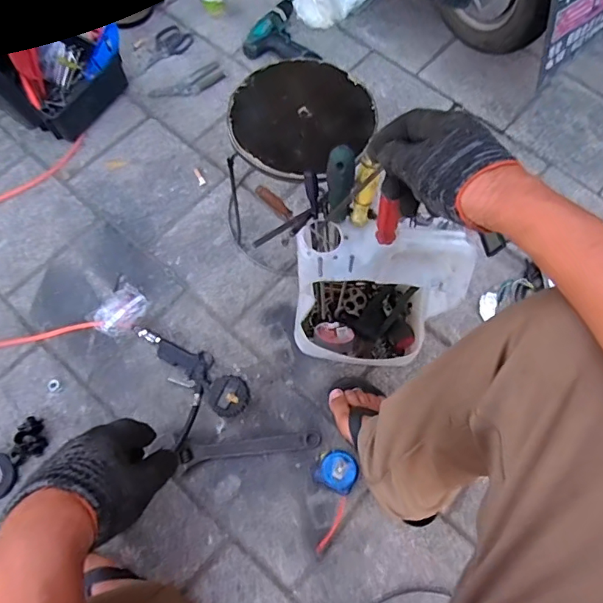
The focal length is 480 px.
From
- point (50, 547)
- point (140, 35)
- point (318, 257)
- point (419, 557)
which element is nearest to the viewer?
point (50, 547)

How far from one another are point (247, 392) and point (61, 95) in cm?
79.6

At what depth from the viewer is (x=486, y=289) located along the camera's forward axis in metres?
0.963

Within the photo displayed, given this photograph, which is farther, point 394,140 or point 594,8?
point 594,8

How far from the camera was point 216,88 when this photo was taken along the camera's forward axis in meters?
1.113

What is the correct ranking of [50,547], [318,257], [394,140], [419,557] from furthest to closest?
[419,557] > [318,257] > [394,140] > [50,547]

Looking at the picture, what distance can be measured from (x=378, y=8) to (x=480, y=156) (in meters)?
1.012

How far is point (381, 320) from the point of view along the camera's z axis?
0.896 metres

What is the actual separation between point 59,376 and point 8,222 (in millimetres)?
361

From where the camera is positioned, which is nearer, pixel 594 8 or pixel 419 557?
pixel 419 557

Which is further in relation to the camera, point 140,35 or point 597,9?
point 140,35

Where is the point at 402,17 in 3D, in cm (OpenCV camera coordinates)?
(25.0, -70.0, 118.1)

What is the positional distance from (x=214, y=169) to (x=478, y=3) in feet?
2.221

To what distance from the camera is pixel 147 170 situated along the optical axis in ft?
3.417

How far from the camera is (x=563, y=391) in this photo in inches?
14.86

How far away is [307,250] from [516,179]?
11.75 inches

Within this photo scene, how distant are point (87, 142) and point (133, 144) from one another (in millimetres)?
104

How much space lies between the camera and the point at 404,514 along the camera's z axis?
731 mm

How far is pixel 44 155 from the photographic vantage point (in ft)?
3.429

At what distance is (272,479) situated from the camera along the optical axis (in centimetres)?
82.0

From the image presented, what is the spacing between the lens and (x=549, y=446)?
385mm

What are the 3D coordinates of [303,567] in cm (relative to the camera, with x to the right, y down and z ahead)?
(0.3, 42.6, 76.9)

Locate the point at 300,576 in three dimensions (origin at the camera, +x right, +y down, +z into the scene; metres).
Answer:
(-0.001, 0.438, 0.764)
